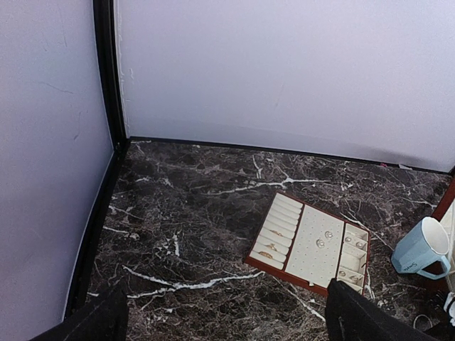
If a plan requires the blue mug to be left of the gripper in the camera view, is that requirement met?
no

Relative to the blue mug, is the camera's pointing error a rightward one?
no

